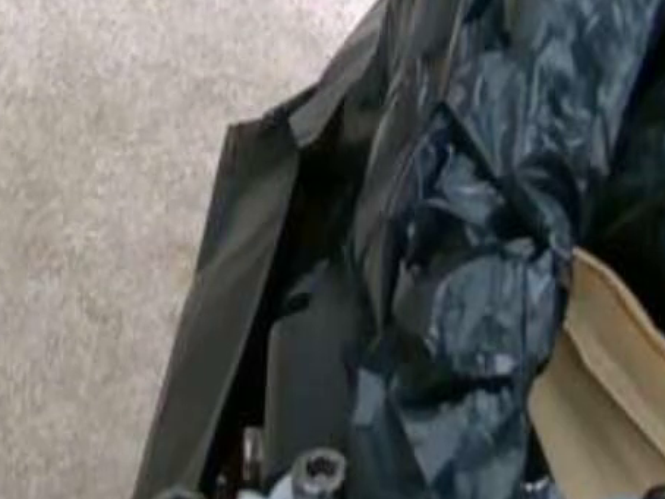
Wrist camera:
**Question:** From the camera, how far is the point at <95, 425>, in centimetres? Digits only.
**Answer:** 38.3

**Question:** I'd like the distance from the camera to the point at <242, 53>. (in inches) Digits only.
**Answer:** 22.6

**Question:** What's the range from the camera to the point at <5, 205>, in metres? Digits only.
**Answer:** 0.420

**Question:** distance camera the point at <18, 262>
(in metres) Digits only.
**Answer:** 0.407

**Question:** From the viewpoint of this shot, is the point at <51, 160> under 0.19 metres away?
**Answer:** Nope.

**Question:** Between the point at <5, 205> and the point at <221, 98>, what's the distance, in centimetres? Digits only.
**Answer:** 17.7

